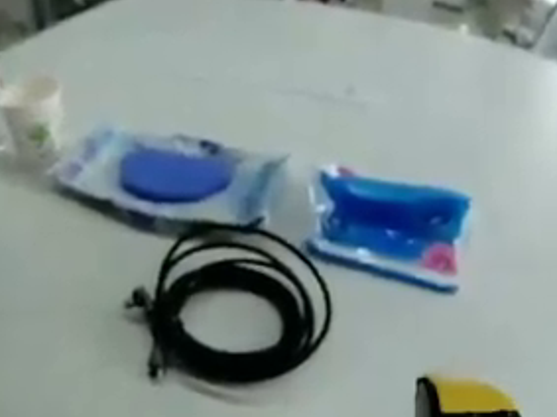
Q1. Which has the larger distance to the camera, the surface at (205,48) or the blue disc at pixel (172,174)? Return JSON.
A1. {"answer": "surface at (205,48)"}

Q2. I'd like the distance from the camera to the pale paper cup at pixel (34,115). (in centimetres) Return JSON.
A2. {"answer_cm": 35.3}

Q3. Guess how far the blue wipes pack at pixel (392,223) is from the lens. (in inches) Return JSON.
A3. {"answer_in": 13.2}

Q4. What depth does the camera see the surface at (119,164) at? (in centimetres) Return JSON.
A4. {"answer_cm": 38.9}

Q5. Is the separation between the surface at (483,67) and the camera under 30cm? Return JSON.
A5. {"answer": false}

